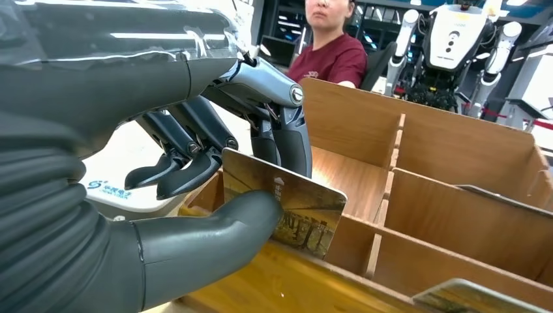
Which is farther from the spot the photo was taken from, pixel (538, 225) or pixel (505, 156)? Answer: pixel (505, 156)
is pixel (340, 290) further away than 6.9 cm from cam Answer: yes
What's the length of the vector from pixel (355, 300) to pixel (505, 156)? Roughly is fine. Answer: 19 cm
